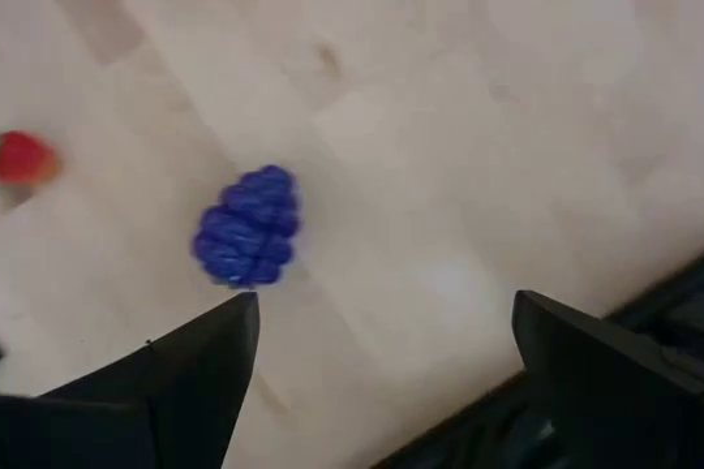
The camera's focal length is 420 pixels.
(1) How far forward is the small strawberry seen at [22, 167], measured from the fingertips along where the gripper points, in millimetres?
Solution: 107
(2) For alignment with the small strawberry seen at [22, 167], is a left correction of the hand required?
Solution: yes
